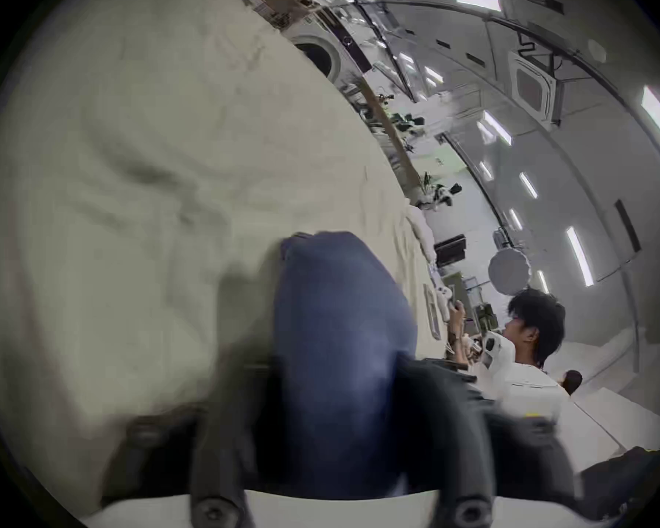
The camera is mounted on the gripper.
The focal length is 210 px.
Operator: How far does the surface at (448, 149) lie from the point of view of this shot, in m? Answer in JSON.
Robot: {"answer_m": 4.514}
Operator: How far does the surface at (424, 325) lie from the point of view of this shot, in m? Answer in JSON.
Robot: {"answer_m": 0.430}
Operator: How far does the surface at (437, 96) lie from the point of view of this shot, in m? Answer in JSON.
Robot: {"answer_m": 4.666}
